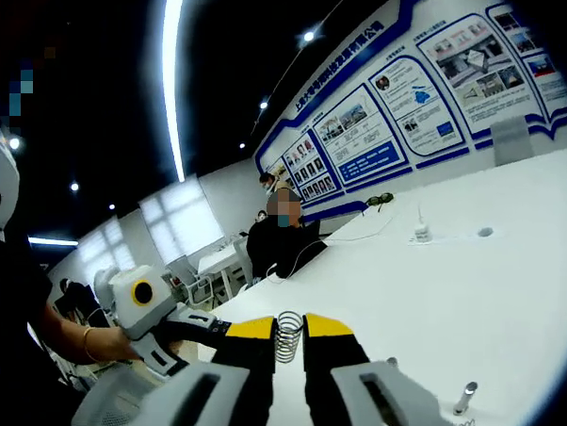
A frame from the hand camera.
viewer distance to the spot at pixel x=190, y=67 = 1.769 m.
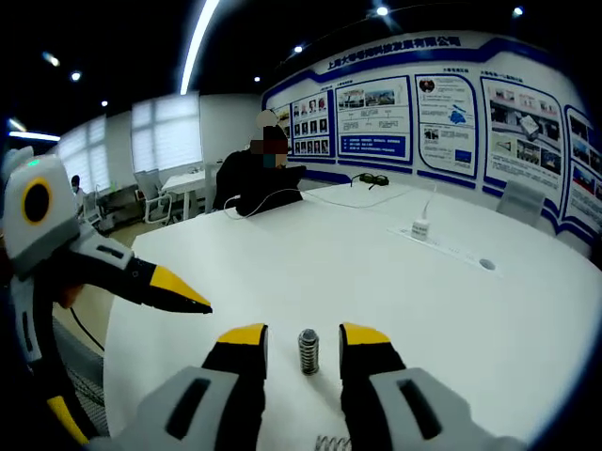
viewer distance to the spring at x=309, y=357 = 0.133 m.
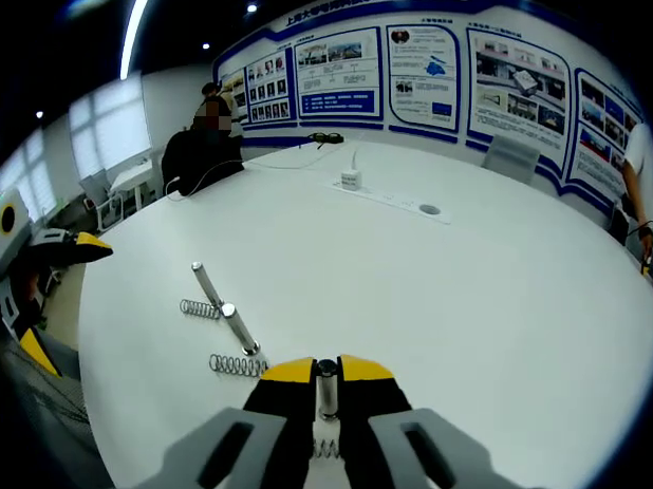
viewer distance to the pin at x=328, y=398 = 0.109 m.
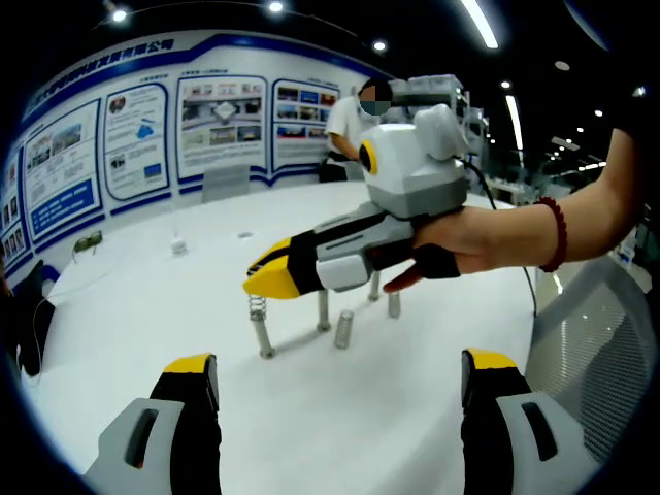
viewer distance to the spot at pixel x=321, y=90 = 2.170 m.
